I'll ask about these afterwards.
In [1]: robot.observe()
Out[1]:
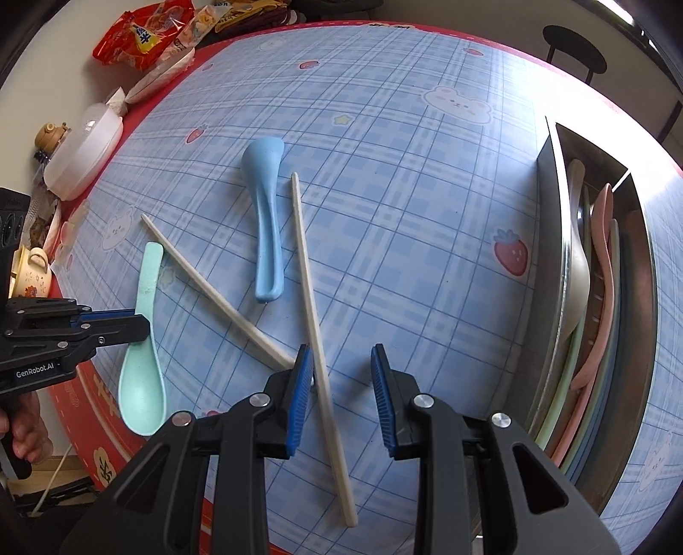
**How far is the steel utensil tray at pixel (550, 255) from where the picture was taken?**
About 107 mm

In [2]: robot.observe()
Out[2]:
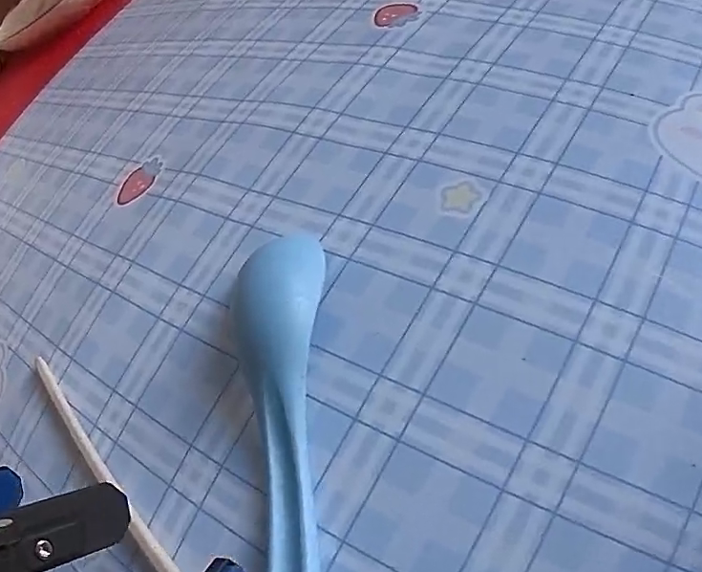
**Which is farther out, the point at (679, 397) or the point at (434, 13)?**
The point at (434, 13)

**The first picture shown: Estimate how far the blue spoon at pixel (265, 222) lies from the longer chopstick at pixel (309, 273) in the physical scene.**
About 47 mm

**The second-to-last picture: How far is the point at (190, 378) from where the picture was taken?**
About 145 mm

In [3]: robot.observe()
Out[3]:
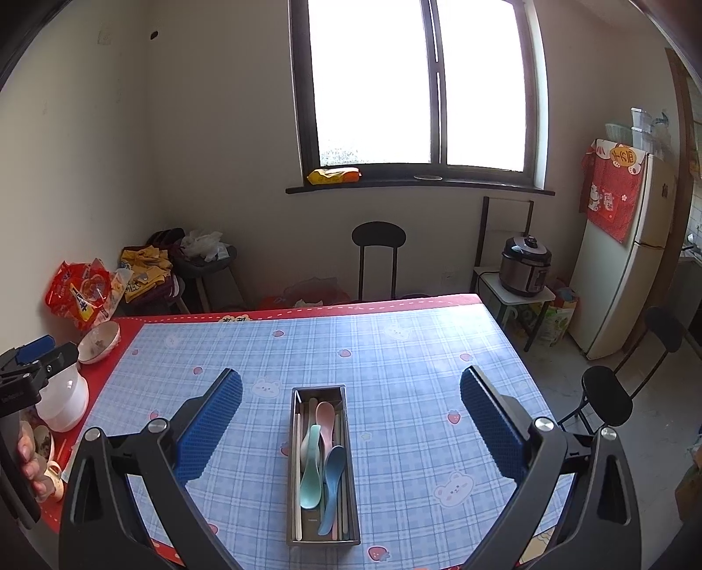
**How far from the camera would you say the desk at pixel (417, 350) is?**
About 581 mm

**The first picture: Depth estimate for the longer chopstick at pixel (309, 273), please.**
About 150 mm

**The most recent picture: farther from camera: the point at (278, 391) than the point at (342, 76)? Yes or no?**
No

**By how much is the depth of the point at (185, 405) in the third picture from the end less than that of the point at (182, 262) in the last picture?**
920 mm

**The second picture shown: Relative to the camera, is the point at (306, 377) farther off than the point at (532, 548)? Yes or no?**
Yes

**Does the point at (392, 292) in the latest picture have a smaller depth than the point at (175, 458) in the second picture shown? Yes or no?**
No

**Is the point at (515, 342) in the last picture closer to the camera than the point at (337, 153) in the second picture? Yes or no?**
No

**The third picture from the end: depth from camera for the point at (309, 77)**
About 227 mm

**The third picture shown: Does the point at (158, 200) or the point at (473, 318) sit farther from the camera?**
The point at (158, 200)

